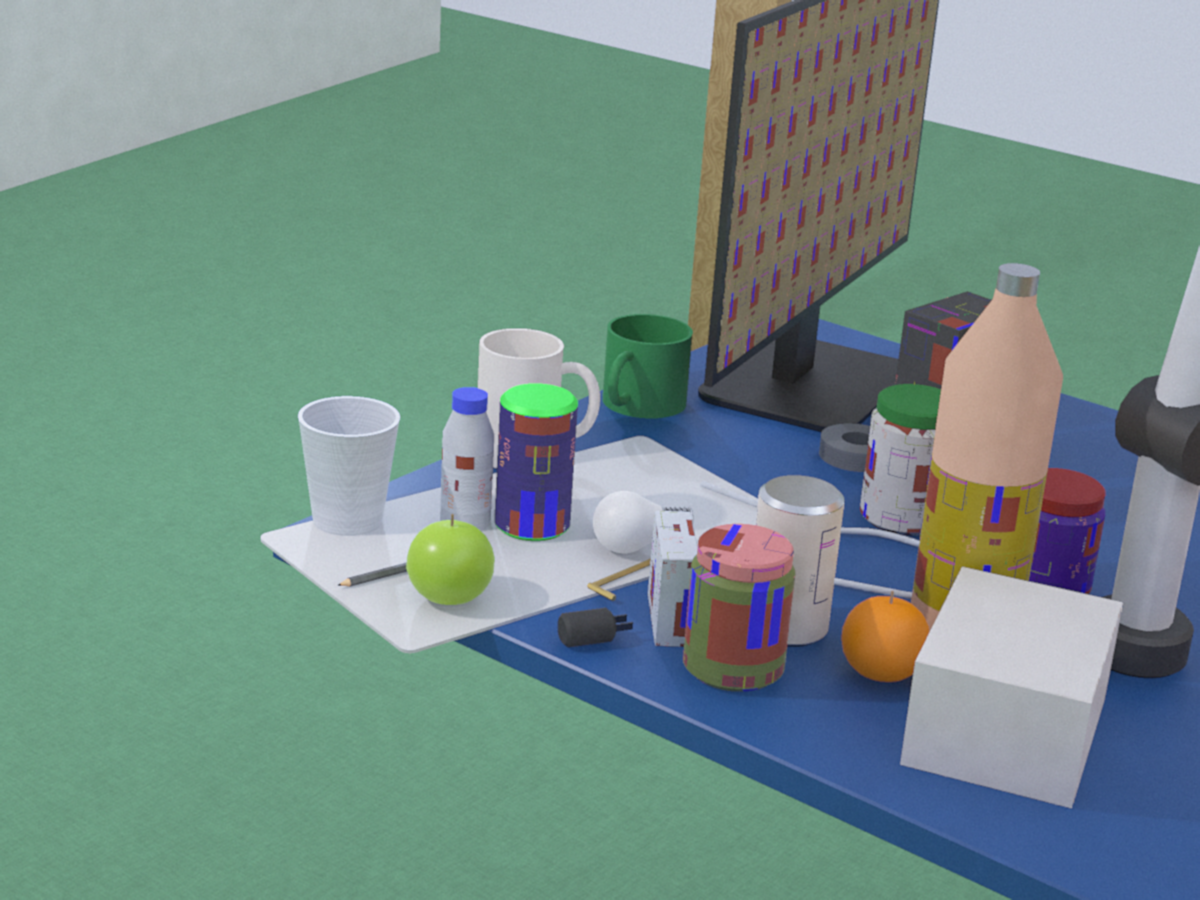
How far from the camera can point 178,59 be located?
565.7 cm

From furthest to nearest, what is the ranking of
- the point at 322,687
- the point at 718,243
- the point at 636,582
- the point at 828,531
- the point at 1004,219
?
the point at 1004,219 > the point at 322,687 > the point at 718,243 > the point at 636,582 > the point at 828,531

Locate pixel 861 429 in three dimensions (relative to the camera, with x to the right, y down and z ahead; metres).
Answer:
(0.253, -0.020, 1.926)

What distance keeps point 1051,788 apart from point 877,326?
3.31 metres

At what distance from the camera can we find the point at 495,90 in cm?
644.9

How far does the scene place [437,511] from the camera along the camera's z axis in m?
1.74

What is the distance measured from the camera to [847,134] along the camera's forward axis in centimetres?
198.0

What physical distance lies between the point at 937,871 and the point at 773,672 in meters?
1.29

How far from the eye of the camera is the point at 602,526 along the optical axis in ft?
5.46

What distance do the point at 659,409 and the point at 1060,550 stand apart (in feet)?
1.56

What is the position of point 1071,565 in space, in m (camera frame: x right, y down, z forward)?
(0.388, 0.095, 1.638)

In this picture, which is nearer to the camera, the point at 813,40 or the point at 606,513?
the point at 606,513

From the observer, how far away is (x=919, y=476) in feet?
5.68

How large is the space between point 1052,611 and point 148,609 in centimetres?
203.9

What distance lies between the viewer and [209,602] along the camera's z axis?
3233 mm

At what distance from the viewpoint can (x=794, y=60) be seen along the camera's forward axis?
180.1cm
